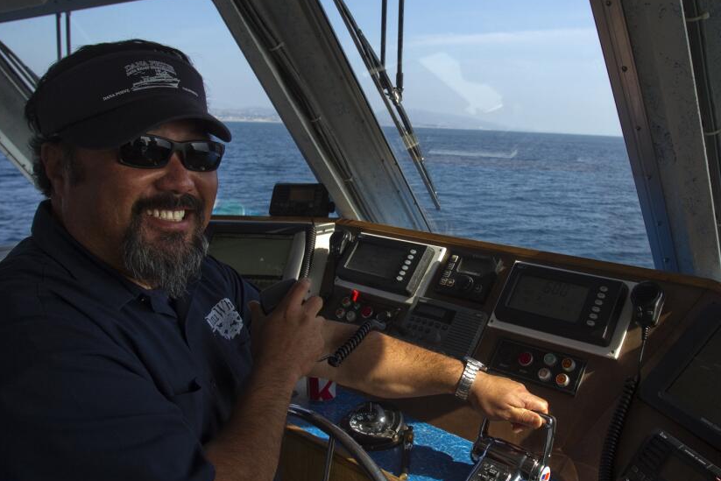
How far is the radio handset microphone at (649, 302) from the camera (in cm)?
149.3
